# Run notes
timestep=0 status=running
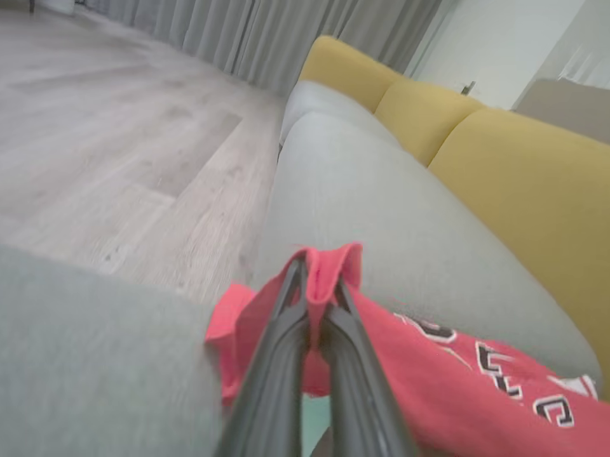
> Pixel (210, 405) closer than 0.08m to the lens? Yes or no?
No.
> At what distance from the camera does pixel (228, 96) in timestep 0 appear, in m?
2.325
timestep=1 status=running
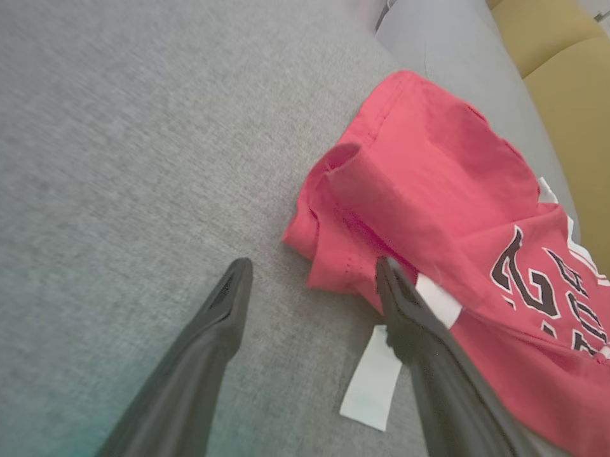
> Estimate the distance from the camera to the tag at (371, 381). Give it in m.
0.121
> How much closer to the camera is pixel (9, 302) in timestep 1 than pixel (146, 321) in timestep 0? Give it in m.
0.094
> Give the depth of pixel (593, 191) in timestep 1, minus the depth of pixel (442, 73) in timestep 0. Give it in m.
-1.547
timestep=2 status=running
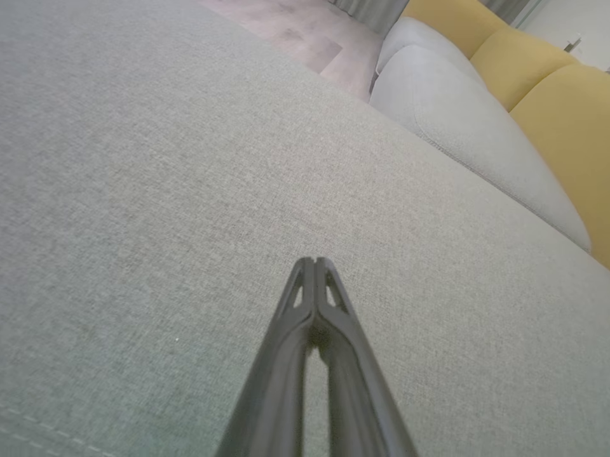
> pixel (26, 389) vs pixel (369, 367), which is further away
pixel (26, 389)
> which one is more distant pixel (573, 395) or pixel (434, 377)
pixel (573, 395)
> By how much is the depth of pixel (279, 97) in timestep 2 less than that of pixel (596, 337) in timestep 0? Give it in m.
0.237
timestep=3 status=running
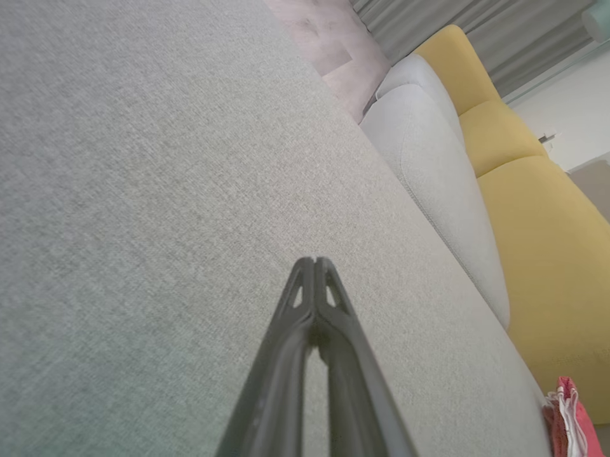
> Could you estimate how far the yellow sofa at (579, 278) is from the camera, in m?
0.796
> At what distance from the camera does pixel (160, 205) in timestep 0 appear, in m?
0.906
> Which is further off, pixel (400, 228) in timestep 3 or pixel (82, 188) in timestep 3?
pixel (400, 228) in timestep 3
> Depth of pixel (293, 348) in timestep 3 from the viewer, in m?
0.070
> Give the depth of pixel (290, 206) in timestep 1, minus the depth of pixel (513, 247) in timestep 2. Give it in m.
-0.180
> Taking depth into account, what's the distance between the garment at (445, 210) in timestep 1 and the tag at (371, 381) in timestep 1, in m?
0.120
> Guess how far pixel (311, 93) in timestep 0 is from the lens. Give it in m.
1.711
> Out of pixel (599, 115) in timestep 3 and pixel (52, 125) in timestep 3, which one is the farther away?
pixel (599, 115) in timestep 3
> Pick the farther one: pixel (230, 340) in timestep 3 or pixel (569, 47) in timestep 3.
pixel (569, 47) in timestep 3
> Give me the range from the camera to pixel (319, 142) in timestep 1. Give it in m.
0.163
